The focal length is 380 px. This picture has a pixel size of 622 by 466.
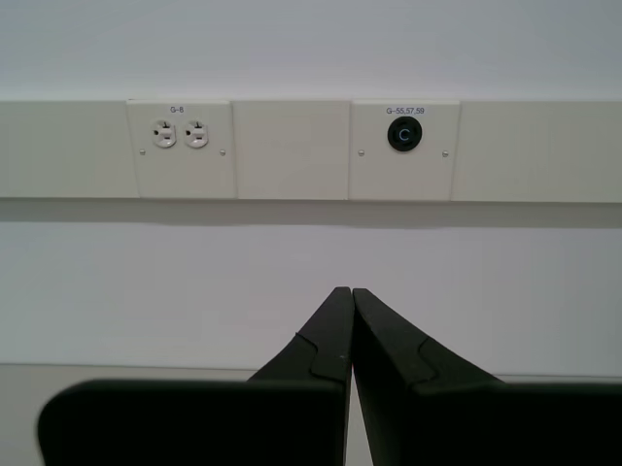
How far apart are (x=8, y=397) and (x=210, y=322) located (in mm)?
311

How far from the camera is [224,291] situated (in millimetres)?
557

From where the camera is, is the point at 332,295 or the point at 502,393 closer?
the point at 502,393

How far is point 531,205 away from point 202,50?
18.55 inches

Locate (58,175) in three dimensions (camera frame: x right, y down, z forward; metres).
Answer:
(-0.316, -0.072, 0.453)

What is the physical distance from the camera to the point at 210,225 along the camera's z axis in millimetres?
522

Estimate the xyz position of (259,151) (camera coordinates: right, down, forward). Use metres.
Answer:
(-0.070, -0.098, 0.446)

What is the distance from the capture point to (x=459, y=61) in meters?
0.451

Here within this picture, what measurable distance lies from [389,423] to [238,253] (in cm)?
48.6

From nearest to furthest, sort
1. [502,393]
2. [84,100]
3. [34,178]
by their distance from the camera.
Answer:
[502,393] < [84,100] < [34,178]

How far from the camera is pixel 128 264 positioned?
540 mm

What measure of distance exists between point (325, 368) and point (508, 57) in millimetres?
508

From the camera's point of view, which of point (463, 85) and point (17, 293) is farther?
point (17, 293)

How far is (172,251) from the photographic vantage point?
0.535m

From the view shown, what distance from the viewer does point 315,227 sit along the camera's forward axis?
20.65 inches

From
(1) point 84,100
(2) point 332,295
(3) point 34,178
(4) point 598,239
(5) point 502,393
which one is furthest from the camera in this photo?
(4) point 598,239

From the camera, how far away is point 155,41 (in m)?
0.439

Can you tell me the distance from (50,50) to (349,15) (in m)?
0.355

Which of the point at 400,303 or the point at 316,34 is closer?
the point at 316,34

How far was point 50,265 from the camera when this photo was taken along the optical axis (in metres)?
0.540

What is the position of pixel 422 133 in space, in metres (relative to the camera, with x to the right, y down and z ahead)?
(0.121, -0.119, 0.442)

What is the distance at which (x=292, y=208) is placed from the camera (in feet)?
1.688

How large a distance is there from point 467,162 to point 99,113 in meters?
0.436
